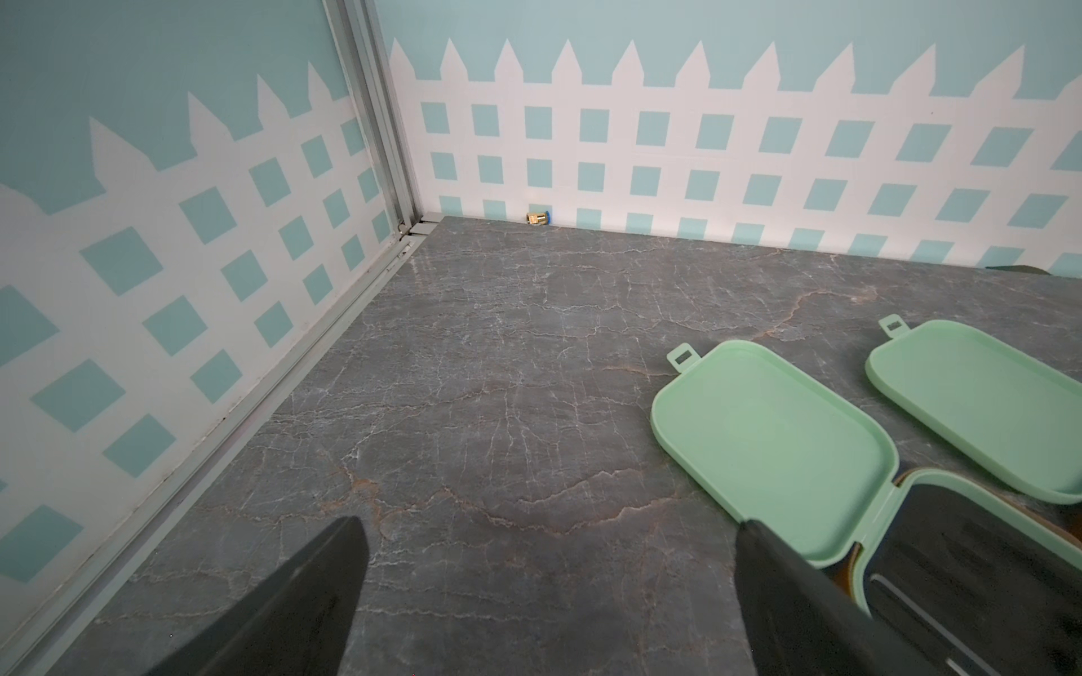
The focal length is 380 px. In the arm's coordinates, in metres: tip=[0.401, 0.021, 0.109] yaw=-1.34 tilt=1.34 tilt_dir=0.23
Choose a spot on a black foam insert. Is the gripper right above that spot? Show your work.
Black foam insert: pixel (967, 587)
Spot straight below the gripper: (547, 651)
Offset right in the image: about 0.189 m
Offset up in the image: about 0.019 m
Image right, in the arm's axes = (cos(yaw), sin(yaw)) = (cos(-1.34), sin(-1.34)) = (0.229, -0.973)
Image up, in the arm's axes = (-sin(yaw), cos(yaw)) = (0.973, 0.229)
Move = offset right * image right + offset up * image up = 0.189 * (0.229, -0.973) + 0.019 * (0.973, 0.229) = (0.062, -0.180) m
Goal = tip + move = (0.401, 0.021) + (0.062, -0.180) = (0.463, -0.159) m
Length of the move = sqrt(0.062^2 + (-0.180)^2) = 0.190 m
Lined up (within 0.02 m)? 0.190 >= 0.02, so no
